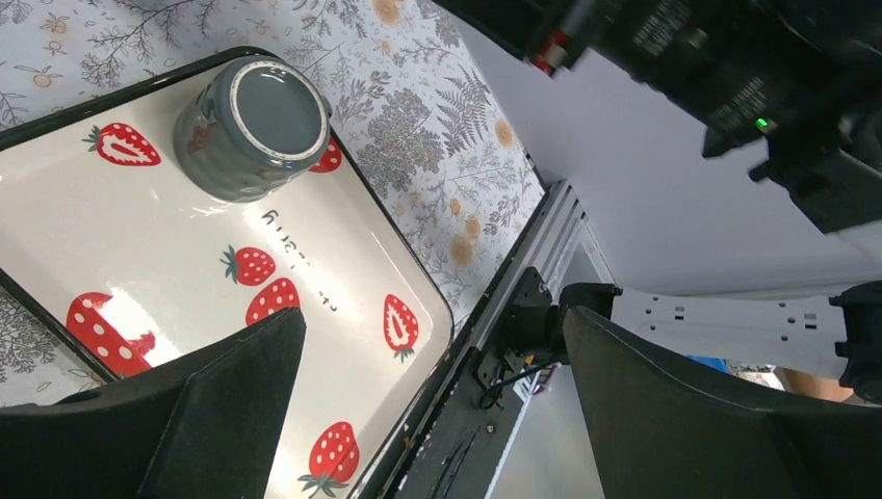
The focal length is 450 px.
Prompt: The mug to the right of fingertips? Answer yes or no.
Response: No.

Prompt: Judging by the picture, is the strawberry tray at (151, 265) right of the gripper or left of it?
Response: Left.

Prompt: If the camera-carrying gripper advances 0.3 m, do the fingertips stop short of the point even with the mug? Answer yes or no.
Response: No.

